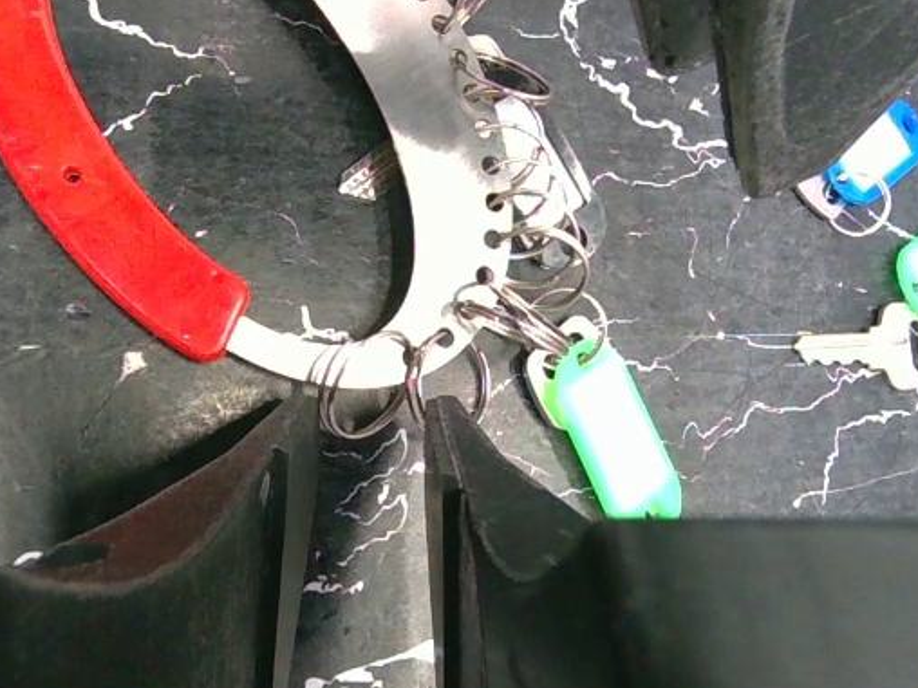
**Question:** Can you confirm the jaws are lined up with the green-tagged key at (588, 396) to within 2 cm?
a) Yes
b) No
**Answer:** b

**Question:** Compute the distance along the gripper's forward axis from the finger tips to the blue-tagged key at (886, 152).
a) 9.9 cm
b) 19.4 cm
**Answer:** a

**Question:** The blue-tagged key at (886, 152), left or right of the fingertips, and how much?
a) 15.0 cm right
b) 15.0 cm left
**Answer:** a

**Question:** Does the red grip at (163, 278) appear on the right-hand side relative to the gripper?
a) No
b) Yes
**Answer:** a

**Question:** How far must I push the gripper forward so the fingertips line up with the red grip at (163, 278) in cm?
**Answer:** 1.4 cm

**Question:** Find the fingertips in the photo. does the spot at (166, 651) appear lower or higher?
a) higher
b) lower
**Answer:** b

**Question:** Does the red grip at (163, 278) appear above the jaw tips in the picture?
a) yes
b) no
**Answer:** a

